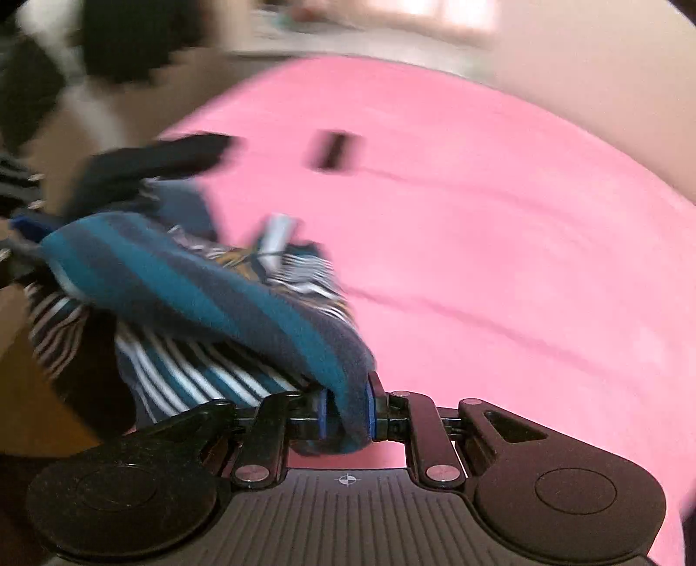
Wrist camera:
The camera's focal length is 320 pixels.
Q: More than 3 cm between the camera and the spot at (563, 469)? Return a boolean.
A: true
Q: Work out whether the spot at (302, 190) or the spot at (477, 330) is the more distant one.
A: spot at (302, 190)
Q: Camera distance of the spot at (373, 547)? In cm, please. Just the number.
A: 3.8
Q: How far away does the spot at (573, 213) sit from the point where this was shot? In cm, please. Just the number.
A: 48.5
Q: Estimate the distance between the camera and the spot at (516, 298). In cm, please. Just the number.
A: 40.1
